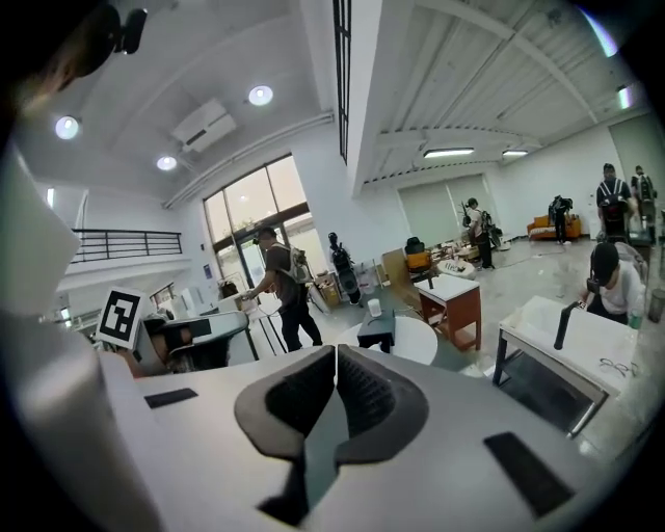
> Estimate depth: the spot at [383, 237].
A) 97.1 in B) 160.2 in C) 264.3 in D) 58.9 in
B)
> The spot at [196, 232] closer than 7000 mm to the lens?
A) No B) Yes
B)
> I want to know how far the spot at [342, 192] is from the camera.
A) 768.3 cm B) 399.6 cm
B)
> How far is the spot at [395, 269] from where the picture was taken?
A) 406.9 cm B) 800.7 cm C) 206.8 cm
A)
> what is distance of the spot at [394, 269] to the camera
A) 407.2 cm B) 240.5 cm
A)
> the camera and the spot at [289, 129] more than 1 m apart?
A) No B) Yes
B)
